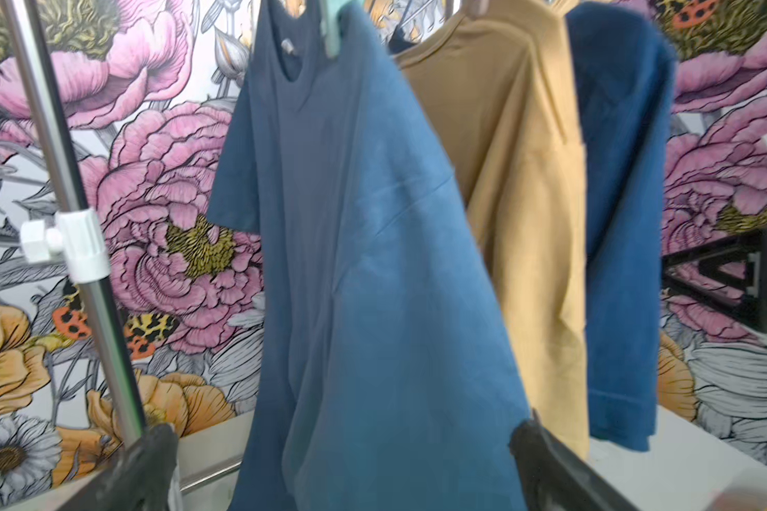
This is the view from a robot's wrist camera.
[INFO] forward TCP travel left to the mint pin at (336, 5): 0.144 m
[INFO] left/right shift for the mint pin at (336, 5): 0.007 m left
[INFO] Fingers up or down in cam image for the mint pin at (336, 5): Up
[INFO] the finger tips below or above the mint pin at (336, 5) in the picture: Below
